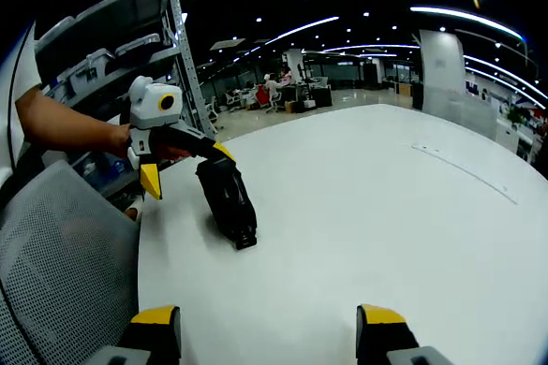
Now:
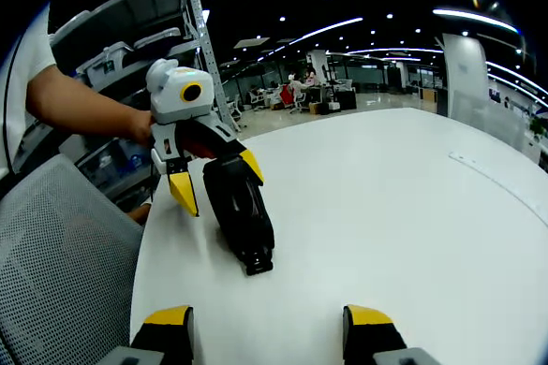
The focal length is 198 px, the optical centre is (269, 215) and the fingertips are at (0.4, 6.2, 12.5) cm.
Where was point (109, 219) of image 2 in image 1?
[108, 217]
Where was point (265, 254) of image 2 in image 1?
[250, 232]
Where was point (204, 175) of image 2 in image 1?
[199, 172]
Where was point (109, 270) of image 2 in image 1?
[111, 263]
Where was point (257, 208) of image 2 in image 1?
[241, 195]
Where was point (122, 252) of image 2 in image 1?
[122, 245]
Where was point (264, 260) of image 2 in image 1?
[250, 236]
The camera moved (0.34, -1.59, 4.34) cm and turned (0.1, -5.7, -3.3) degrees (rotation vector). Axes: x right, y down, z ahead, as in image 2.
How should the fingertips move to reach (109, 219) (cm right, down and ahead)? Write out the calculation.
Same point in image 1: (108, 217)
Lens distortion: noticeable, but triangulation still works here
With the camera's turn undone = (108, 217) rotated by (-0.1, 5.7, 3.3) degrees = (138, 209)
Disparity in x = 138 - 109 = 29 px
Pixels from centre = 138 - 269 = -131 px
Depth = (focal length * move right - pixels from centre * move ahead) / disparity = (198 * 0.34 - (-131) * 4.34) / 29 = (67.32 - (-568.54)) / 29 = 635.86 / 29 = 21.9 cm
Right of the camera ~ -23.4 cm
Down from the camera ~ 0.6 cm
Offset = (right, down, depth) - fingertips = (-23.4, 0.6, 21.9) - (0.4, 6.2, 12.5) = (-23.8, -5.6, 9.4) cm
Between the fingers? no
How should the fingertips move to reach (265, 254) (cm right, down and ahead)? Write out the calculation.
Same point in image 1: (250, 232)
Lens distortion: small
With the camera's turn undone = (250, 232) rotated by (-0.1, 5.7, 3.3) degrees = (269, 232)
Disparity in y = 232 - 254 = -22 px
Pixels from centre = 232 - 215 = 17 px
Depth = (focal length * move down - pixels from centre * move ahead) / disparity = (198 * (-1.59) - 17 * 4.34) / (-22) = (-314.82 - 73.78) / (-22) = -388.6 / (-22) = 17.7 cm
Right of the camera = (x - centre x) * depth / focal length = (265 - 269) * 17.7 / 198 = -0.4 cm
Down from the camera = (y - centre y) * depth / focal length = (254 - 215) * 17.7 / 198 = 3.5 cm
Offset = (right, down, depth) - fingertips = (-0.4, 3.5, 17.7) - (0.4, 6.2, 12.5) = (-0.8, -2.7, 5.2) cm
Between the fingers? no
